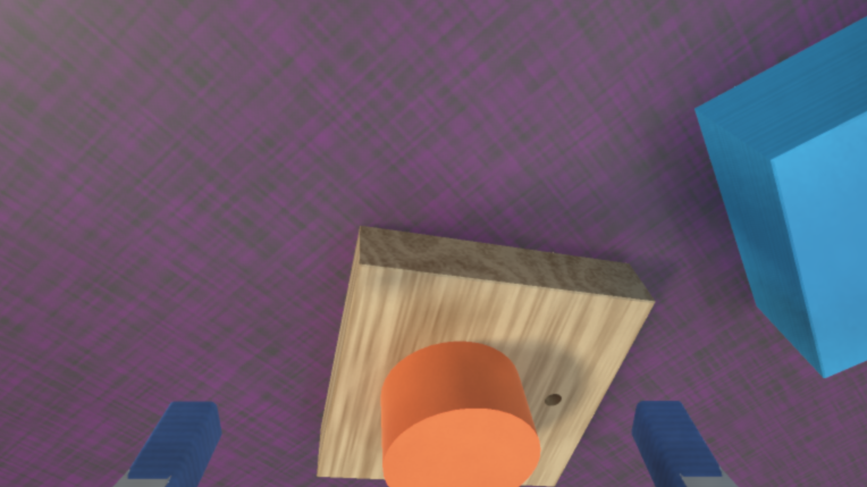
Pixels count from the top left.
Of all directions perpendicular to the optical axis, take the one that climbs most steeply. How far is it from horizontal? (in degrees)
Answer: 34
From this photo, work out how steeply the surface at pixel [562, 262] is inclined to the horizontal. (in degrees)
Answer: 90
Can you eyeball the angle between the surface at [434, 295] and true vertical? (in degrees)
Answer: 90
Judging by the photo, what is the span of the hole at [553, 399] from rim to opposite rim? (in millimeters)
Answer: 6
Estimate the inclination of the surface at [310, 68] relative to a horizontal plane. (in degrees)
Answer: 0
